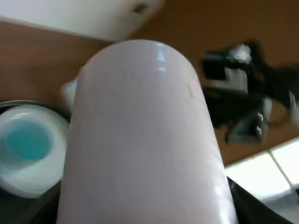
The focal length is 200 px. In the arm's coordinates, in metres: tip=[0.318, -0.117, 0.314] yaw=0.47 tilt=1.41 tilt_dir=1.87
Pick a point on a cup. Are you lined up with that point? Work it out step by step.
Cup: pixel (141, 137)
Spot straight below the gripper: (144, 183)
Offset right in the picture ≈ -0.027 m
Offset up in the picture ≈ -0.004 m
Picture right, in the arm's axes = (cos(yaw), sin(yaw)) = (cos(0.47), sin(0.47)) = (0.892, 0.453)
Picture up, in the arm's axes = (-sin(yaw), cos(yaw)) = (-0.453, 0.892)
Move = offset right × picture right + offset up × picture up = -0.027 × (0.892, 0.453) + (-0.004) × (-0.453, 0.892) = (-0.022, -0.016) m
Goal = tip + move = (0.318, -0.117) + (-0.022, -0.016) = (0.296, -0.133) m
Length of the move = √((-0.022)² + (-0.016)²) = 0.027 m
Lined up (within 0.02 m)? 0.027 ≥ 0.02, so no
